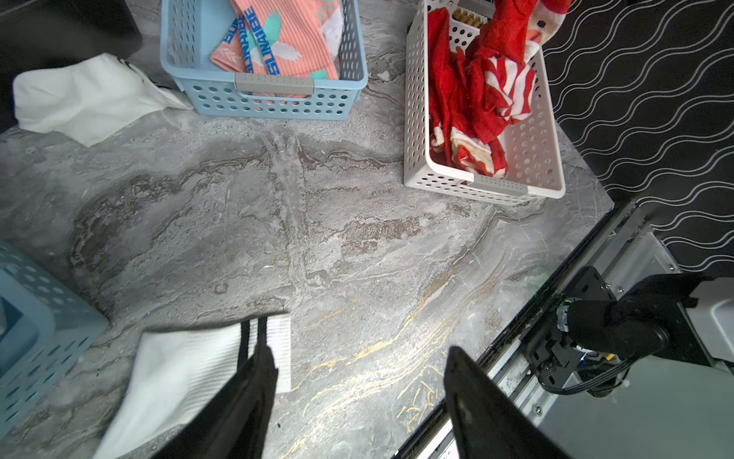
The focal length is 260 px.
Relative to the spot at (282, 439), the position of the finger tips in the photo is higher.
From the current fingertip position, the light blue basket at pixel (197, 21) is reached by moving 22 cm to the left, 15 cm up and 35 cm forward.
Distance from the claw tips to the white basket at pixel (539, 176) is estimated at 40 cm.
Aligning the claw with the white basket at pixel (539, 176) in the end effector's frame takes 26 cm to the right and 3 cm down.
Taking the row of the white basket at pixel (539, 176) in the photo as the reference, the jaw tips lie below it.
